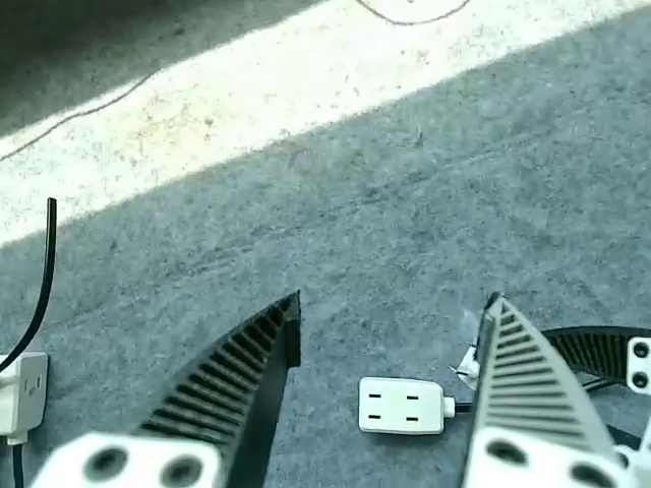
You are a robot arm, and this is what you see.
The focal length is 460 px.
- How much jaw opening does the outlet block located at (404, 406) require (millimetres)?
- About 30 mm, judging by the image.
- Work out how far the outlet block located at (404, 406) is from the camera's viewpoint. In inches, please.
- Roughly 10.4 in from the viewpoint.
